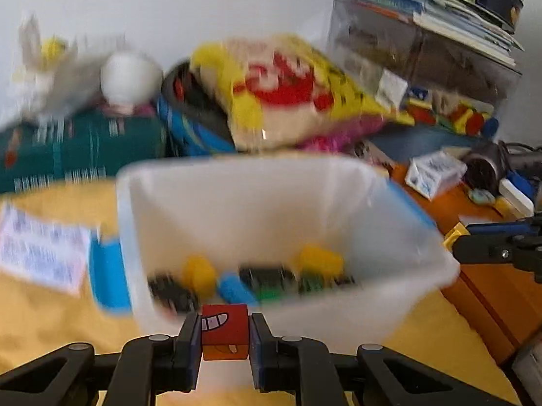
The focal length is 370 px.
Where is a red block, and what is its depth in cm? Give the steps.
Pixel: (225, 331)
Endpoints: (224, 304), (226, 360)
Size in pixels = √((226 − 224)² + (360 − 304)²) = 56 px
Actual size ≈ 2.3 cm
Depth = focal length × actual size / size in pixels = 370 × 2.3 / 56 = 15.2 cm
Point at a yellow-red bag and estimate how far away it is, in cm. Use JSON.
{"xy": [289, 98], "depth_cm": 42.8}
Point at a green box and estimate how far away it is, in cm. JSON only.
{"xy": [69, 152], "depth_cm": 43.7}
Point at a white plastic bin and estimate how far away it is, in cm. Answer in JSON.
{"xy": [411, 284], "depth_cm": 24.2}
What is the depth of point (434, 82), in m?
0.493
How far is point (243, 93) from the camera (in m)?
0.426
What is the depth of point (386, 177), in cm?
35.1
